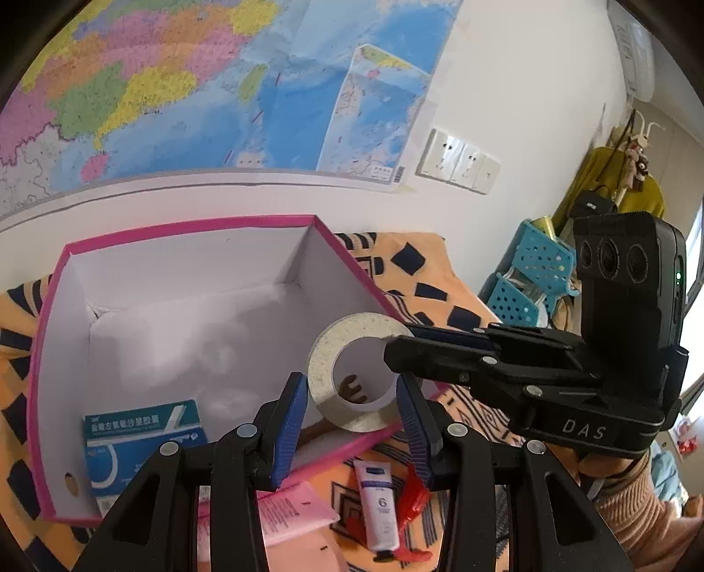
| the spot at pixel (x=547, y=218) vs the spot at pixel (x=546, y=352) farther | the spot at pixel (x=547, y=218) |
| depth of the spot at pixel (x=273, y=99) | 22cm |
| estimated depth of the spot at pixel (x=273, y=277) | 34cm |
